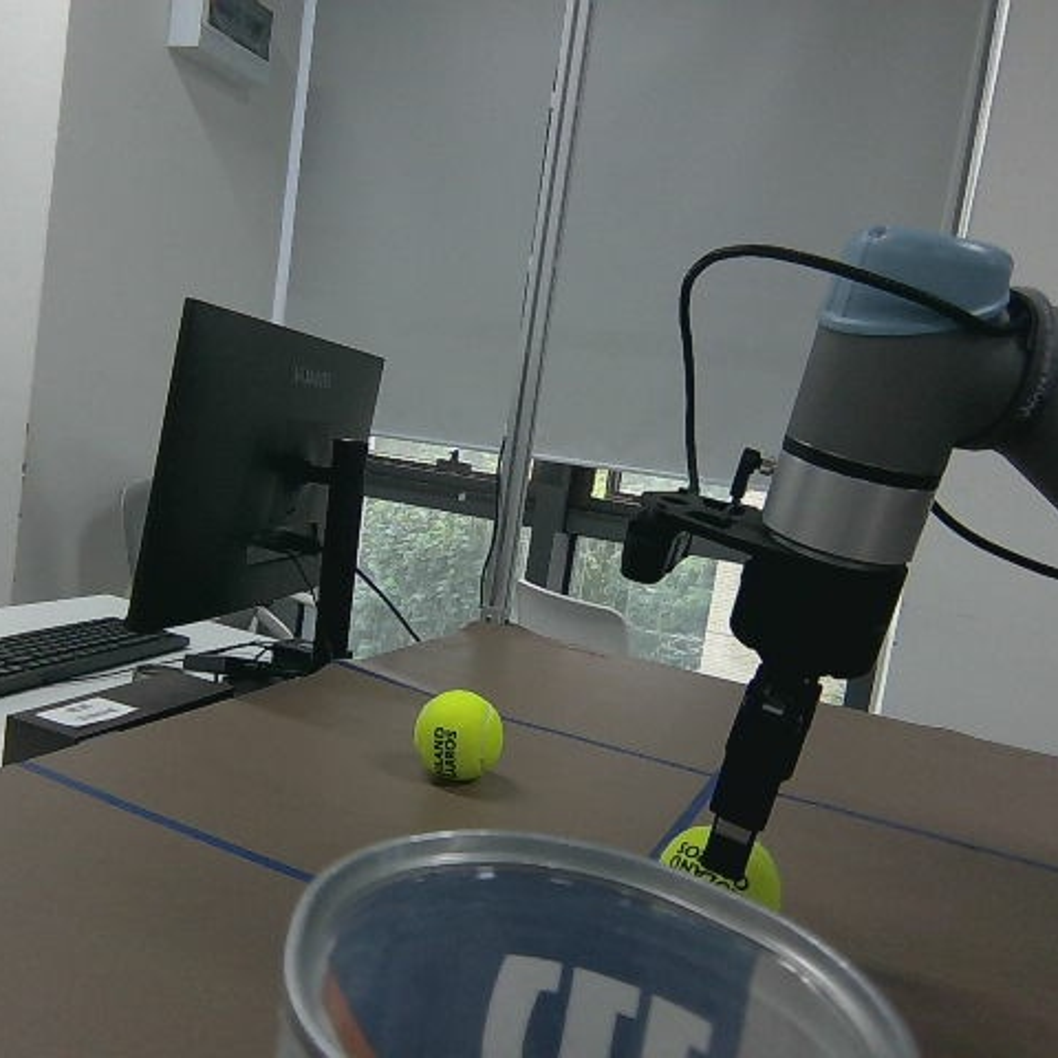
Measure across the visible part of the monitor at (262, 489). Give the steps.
True span ≈ 31.1 cm
Edges: (240, 610), (291, 332)
Span in the image = √((291 - 240)² + (610 - 332)²) = 283 px
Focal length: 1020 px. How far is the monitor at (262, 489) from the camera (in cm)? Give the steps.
Depth = focal length · true span / span in the image = 1020 · 31.1 / 283 = 112.1 cm
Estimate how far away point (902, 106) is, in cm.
224.9
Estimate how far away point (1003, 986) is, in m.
0.579
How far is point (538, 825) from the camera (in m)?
0.719
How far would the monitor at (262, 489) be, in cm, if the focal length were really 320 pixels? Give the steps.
Depth = focal length · true span / span in the image = 320 · 31.1 / 283 = 35.2 cm
